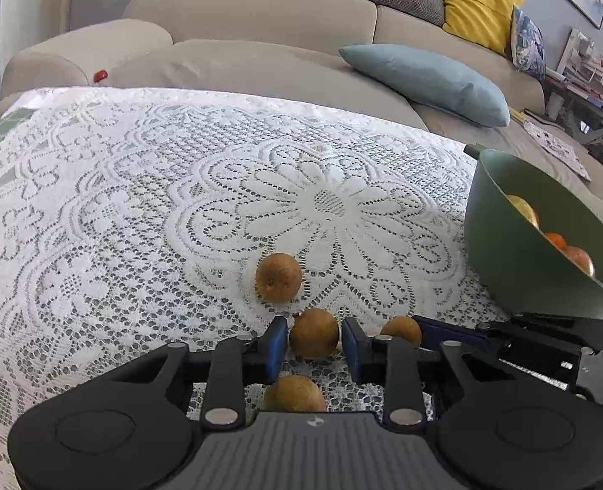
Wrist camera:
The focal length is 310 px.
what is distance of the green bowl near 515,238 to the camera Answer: ~170 millimeters
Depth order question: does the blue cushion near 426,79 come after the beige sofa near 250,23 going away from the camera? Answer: no
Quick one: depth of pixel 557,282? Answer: ~150 millimeters
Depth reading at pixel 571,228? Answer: ~251 millimeters
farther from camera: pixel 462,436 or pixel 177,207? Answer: pixel 177,207
